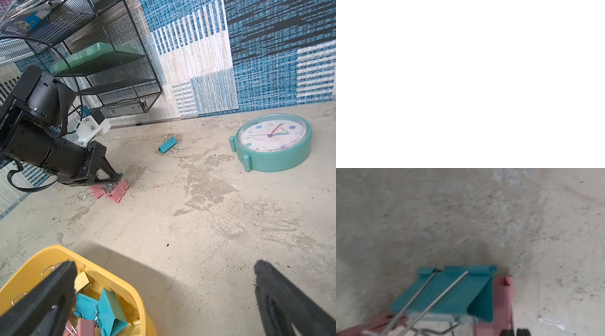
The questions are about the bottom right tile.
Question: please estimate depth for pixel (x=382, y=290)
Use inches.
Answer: 5.4in.

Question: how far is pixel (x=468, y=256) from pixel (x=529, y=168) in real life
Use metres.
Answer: 0.061m.

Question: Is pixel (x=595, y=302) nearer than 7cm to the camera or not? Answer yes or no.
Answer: No.

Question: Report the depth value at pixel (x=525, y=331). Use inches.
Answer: 3.7in.

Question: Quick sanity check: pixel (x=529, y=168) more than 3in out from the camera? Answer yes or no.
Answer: Yes.

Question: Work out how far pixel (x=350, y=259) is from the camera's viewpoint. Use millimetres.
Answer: 139mm.

